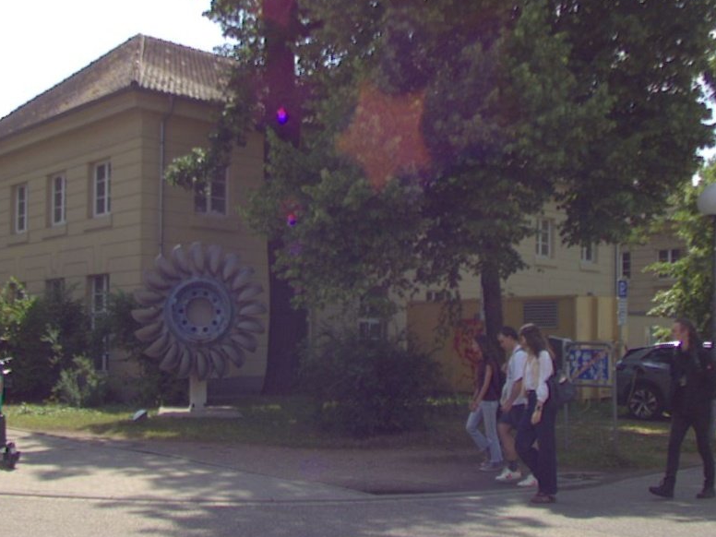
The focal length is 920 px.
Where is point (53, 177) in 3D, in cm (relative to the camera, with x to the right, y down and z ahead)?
(-935, -270, 2782)

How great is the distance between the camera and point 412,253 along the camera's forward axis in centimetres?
1344

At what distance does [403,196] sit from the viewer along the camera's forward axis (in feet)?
42.6

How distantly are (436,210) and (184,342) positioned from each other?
199 inches

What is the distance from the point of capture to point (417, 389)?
14.1 metres

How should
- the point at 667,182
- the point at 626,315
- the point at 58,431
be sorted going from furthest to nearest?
the point at 626,315 > the point at 667,182 > the point at 58,431

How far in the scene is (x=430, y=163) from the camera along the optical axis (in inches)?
542

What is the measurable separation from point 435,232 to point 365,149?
1.96 metres

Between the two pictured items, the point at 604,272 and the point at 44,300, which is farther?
the point at 604,272

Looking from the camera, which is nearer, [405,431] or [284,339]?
[405,431]

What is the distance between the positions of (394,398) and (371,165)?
347 cm

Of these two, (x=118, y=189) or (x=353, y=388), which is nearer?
(x=353, y=388)

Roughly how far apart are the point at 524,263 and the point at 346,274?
3.88m

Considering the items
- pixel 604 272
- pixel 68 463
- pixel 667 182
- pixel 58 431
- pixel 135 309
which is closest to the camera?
pixel 68 463

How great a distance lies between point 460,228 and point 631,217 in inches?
113

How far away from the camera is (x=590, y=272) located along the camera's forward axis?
129 ft

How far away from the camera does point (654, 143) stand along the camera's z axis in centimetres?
1559

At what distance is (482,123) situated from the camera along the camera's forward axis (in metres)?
12.9

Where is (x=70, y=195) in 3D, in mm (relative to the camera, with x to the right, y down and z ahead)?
(-8411, -2076, 26504)

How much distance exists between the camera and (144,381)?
19.2m

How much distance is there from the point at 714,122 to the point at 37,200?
20.1 m

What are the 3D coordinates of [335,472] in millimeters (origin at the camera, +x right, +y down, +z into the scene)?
(-282, 2345, 10772)

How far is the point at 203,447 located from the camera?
42.3 ft
